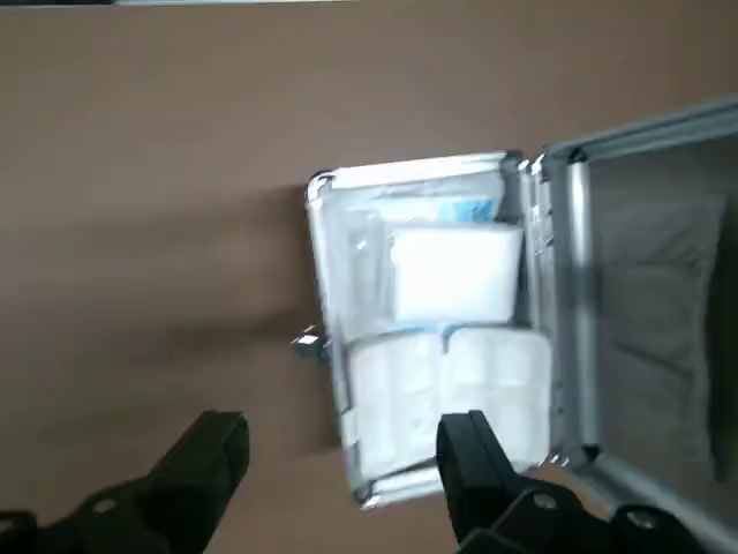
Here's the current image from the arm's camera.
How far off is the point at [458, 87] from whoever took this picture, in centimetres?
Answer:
42.4 centimetres
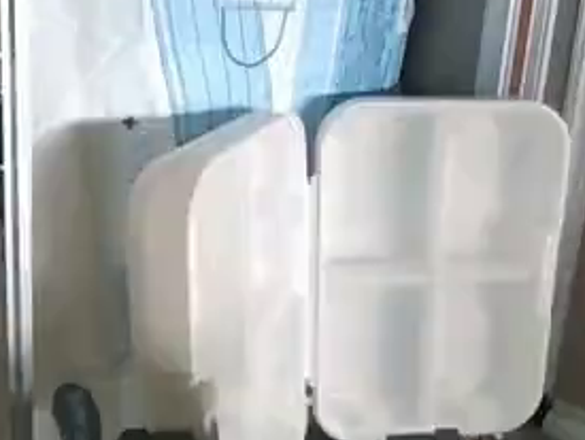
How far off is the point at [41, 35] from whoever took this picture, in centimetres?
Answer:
18.0 centimetres
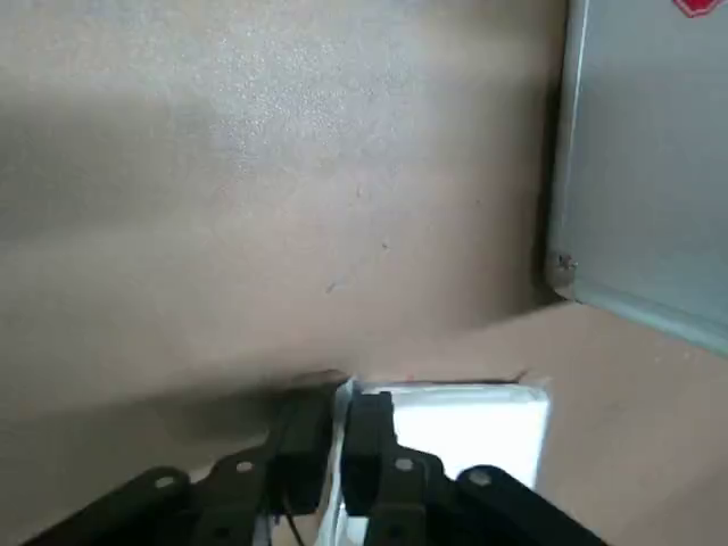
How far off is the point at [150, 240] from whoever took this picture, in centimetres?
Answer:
13.1 centimetres
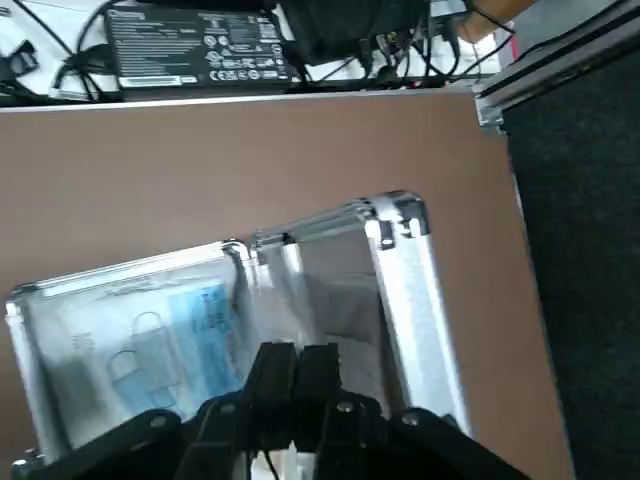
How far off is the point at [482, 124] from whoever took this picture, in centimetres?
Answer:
59.8 centimetres
